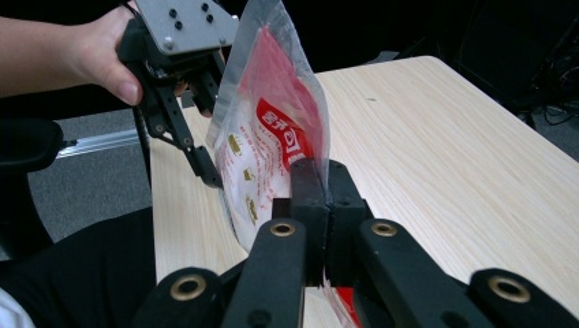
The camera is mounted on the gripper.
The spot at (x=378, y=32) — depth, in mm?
1475 mm or so.

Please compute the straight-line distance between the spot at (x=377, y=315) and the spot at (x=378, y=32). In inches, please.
Looks like 64.0 in.

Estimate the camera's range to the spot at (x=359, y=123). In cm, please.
The spot at (x=359, y=123) sits about 48.5 cm away.

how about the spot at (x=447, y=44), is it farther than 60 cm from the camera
Yes.

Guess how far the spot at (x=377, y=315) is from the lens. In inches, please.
Close to 2.6 in.

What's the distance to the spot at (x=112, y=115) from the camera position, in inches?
Somewhere near 54.4 in.

